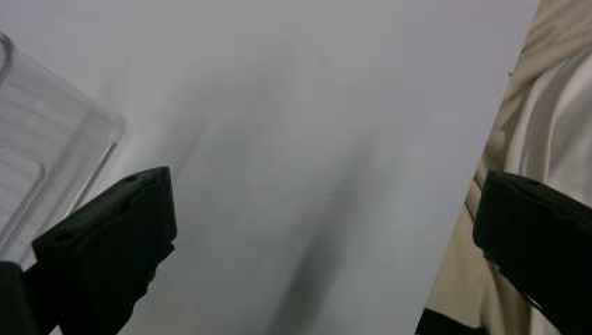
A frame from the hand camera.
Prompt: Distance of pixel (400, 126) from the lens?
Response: approx. 18.4 centimetres

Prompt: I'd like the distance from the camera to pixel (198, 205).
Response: approx. 17.0 centimetres

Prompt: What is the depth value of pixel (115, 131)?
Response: approx. 17.5 centimetres

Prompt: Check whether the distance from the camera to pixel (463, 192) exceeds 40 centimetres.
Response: no

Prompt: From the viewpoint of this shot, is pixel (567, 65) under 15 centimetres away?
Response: no

